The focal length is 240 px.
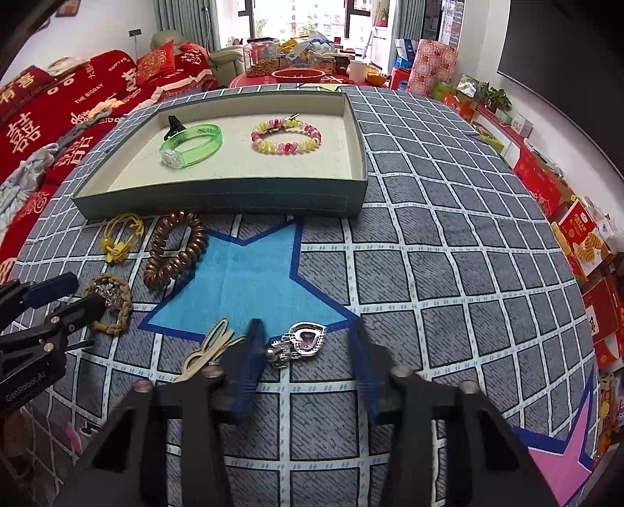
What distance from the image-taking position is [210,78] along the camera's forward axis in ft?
5.16

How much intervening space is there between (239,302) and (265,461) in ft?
0.30

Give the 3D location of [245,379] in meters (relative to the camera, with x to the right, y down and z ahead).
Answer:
(-0.021, 0.040, 0.076)

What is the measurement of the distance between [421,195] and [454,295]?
9.8 centimetres

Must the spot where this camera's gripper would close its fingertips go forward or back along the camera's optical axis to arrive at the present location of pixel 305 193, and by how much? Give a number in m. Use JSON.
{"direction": "forward", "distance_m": 0.025}

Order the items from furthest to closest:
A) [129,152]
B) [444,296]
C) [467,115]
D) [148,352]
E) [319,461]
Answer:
[467,115], [129,152], [444,296], [148,352], [319,461]

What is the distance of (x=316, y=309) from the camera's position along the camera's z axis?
13.6cm

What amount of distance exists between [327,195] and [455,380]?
142mm

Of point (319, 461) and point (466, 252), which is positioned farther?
point (466, 252)

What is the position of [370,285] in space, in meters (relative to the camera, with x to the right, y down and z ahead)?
(0.040, 0.012, 0.145)

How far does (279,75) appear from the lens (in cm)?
65.3

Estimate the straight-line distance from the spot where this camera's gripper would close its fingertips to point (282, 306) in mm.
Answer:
21

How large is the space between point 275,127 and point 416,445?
287 millimetres

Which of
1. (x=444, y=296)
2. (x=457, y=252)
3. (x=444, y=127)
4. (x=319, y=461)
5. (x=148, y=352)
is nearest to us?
(x=319, y=461)

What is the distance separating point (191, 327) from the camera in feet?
0.42

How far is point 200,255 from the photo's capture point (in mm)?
156

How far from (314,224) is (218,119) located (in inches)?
9.82

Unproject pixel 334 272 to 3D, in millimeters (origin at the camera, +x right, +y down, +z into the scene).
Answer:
(18, 4, 149)

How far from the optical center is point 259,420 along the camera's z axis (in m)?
0.10

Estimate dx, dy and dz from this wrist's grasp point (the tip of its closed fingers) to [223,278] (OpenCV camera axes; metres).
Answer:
(-0.053, -0.029, 0.017)

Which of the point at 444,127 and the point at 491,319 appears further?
the point at 444,127

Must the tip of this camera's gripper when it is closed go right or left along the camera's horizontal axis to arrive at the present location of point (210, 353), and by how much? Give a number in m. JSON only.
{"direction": "left", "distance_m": 0.054}

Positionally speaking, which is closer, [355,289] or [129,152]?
[355,289]

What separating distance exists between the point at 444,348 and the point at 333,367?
0.227 ft

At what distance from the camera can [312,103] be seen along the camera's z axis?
26.9 cm

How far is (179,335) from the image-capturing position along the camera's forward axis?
0.12 metres

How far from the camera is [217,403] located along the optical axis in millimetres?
63
